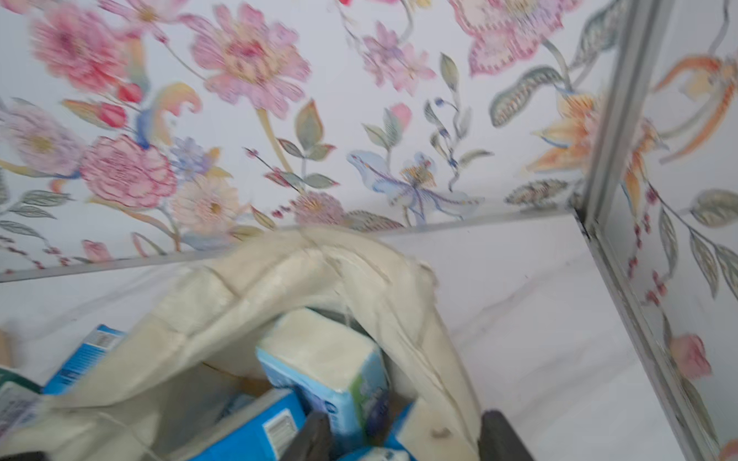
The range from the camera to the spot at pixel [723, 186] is 13.0 in.
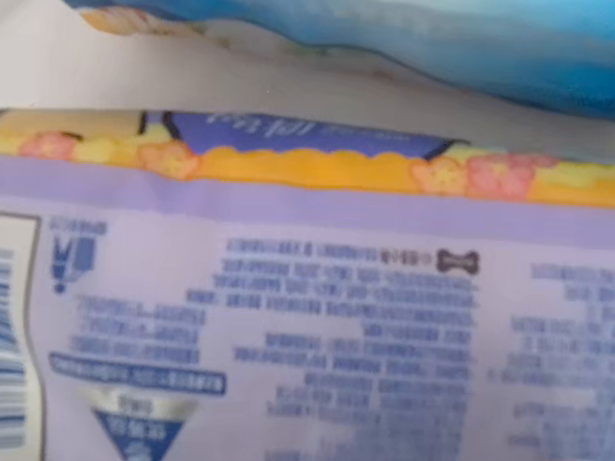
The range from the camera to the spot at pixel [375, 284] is 3.2 in.
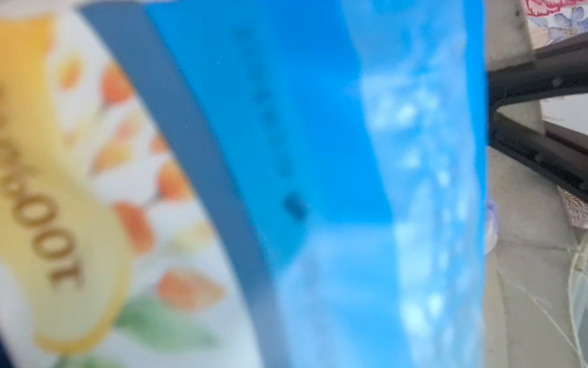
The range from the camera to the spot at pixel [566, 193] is 6.0 in.
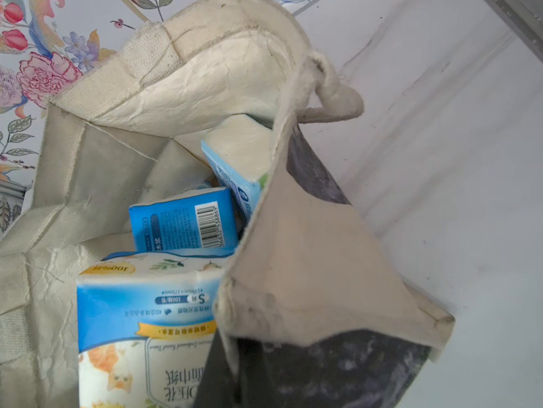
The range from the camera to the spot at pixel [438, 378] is 11.8 in.
